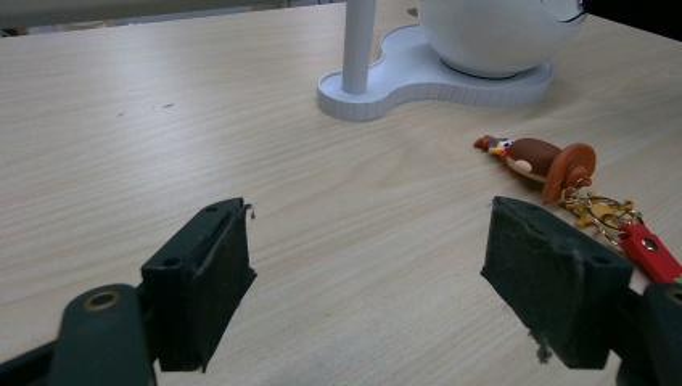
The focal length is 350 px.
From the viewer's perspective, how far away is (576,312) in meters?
0.066

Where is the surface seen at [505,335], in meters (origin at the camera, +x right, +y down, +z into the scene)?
(0.070, 0.060, 0.146)

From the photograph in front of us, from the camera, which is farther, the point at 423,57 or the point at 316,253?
the point at 423,57

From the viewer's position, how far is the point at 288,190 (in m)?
0.201

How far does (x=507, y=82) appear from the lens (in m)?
0.294

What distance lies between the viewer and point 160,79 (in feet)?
0.973

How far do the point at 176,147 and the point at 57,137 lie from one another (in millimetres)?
82

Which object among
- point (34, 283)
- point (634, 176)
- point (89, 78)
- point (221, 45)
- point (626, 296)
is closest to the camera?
point (626, 296)

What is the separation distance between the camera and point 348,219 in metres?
0.187

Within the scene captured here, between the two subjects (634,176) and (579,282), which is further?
(634,176)

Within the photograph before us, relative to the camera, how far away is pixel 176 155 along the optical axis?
0.728 ft

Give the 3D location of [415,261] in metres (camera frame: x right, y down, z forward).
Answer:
(0.037, 0.034, 0.171)

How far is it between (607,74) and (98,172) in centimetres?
46.6

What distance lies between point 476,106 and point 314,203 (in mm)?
179

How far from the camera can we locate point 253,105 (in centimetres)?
27.1

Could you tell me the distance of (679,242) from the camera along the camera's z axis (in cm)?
19.3

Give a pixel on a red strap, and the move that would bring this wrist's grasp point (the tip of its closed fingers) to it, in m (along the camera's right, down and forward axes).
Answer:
[652,248], offset (0.147, 0.022, 0.061)

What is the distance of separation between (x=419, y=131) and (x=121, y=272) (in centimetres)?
20.3
